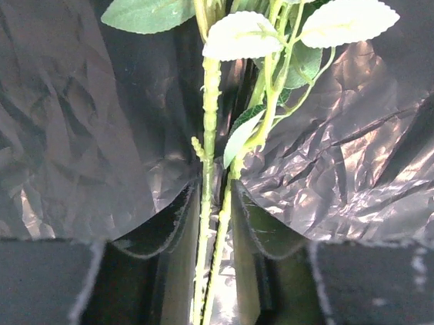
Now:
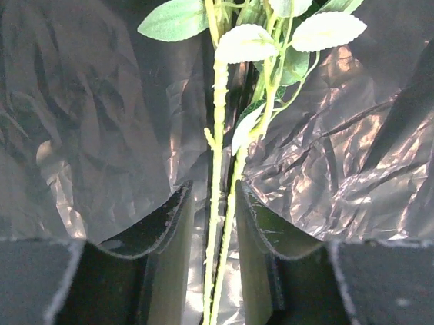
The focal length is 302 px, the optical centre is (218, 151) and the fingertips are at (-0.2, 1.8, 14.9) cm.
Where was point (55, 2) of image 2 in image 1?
out of view
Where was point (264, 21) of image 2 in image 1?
[266, 7]
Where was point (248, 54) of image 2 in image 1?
[245, 51]
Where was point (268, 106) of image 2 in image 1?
[268, 113]
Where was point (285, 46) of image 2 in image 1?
[293, 41]
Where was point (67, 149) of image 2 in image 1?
[31, 157]
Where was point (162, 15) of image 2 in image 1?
[134, 0]
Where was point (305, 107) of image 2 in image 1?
[313, 113]
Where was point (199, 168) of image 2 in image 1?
[187, 180]
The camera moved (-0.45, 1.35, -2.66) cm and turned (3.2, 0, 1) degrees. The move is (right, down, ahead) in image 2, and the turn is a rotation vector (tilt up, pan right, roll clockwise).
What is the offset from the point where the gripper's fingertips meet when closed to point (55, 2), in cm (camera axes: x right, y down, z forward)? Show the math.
In image 1: out of view, so can't triangulate
Depth by eye ≈ 13.8 cm
Right of the camera = (x − centre x) × depth ÷ focal length = (55 − 218) × 13.8 ÷ 302 = -7.4 cm
Down from the camera = (y − centre y) × depth ÷ focal length = (2 − 151) × 13.8 ÷ 302 = -6.8 cm
From the fingertips = (right, down, depth) − fingertips = (-7.4, -6.8, 13.8) − (-0.2, 1.8, 14.9) = (-7.2, -8.6, -1.1) cm
Is that point where the fingertips would close? no
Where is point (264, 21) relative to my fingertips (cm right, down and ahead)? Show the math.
In image 1: (266, 7)
Lens distortion: small
Without the rotation = (266, 7) rotated by (-3.2, 0, -1) degrees = (263, 26)
Shift in y = 26 − 21 = 5 px, too small to triangulate
Depth by eye ≈ 13.5 cm
Right of the camera = (x − centre x) × depth ÷ focal length = (264 − 218) × 13.5 ÷ 302 = 2.1 cm
Down from the camera = (y − centre y) × depth ÷ focal length = (21 − 151) × 13.5 ÷ 302 = -5.8 cm
From the fingertips = (right, down, depth) − fingertips = (2.1, -5.8, 13.5) − (-0.2, 1.8, 14.9) = (2.3, -7.6, -1.4) cm
Is that point where the fingertips would close? no
